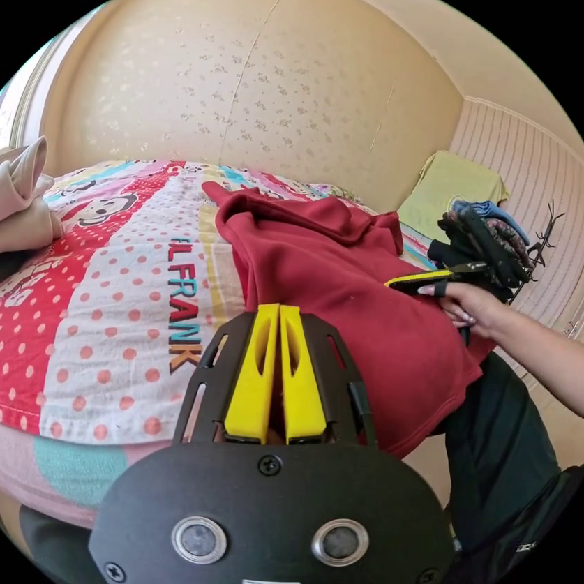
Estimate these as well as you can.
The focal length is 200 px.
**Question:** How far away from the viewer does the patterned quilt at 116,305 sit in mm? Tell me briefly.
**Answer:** Somewhere near 107 mm.

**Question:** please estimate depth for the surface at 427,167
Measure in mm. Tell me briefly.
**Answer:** The depth is 1865 mm.

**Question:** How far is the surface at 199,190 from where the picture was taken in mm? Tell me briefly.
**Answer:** It's 467 mm away.

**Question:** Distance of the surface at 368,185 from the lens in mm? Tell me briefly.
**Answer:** Roughly 1886 mm.

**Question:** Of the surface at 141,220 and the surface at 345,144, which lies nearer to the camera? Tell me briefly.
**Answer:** The surface at 141,220.

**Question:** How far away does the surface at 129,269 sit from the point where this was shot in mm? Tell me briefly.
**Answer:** I'd say 139 mm.

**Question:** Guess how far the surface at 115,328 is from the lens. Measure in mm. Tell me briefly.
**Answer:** 95 mm.

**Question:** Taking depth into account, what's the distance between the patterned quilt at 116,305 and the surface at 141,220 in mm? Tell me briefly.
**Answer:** That's roughly 210 mm.

